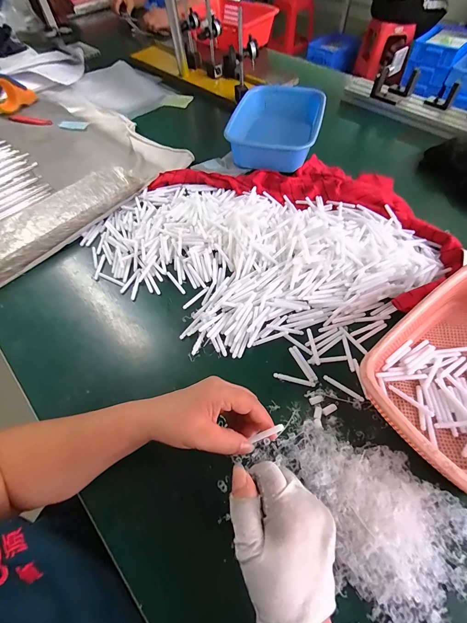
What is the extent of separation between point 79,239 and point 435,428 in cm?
66.6

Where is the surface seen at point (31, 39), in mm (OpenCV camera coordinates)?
(-810, -1086, 1143)

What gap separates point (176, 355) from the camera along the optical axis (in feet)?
1.436

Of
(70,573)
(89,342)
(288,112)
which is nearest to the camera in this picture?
(70,573)

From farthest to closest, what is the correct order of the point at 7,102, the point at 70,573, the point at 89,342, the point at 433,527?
the point at 7,102, the point at 89,342, the point at 433,527, the point at 70,573

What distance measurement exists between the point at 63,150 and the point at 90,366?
2.101 feet

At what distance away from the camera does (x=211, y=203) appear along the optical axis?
58.7 centimetres

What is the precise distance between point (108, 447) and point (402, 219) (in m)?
0.602

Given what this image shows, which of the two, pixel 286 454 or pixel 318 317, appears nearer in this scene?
pixel 286 454

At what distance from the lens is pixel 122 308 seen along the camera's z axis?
48.8cm

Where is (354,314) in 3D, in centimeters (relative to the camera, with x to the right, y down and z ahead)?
(19.3, 0.4, 45.6)

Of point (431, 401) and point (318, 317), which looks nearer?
point (431, 401)

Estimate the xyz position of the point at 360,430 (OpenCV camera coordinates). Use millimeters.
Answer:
(164, 154, 370)

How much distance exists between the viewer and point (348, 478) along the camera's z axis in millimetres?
323

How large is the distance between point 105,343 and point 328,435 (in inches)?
13.78

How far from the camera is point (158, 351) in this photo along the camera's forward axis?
44.2 centimetres

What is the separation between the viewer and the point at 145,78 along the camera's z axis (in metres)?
0.965

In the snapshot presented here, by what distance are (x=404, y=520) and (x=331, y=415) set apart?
12.3 cm

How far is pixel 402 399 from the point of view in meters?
0.382

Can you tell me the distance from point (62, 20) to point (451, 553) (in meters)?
1.995

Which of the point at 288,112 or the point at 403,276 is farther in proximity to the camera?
the point at 288,112

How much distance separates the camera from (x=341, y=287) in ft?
1.561

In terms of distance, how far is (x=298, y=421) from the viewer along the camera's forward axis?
0.378 meters
